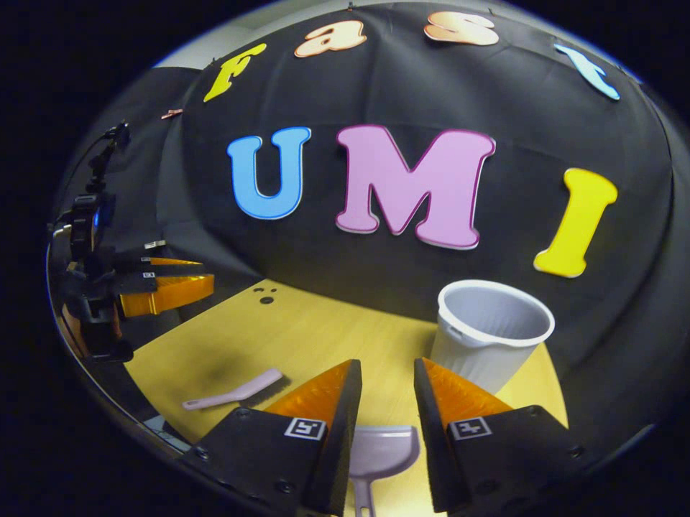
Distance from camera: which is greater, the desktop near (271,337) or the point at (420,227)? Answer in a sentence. The desktop near (271,337) lies farther out.
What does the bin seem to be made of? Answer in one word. Plastic
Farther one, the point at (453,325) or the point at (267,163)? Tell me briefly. Looks like the point at (267,163).
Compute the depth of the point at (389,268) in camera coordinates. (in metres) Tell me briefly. Looks like 0.65 m.
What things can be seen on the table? A bin, a small brush and a dustpan.
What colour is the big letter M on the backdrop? The letter M is light purple.
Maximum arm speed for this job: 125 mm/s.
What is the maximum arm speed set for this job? 125 mm/s
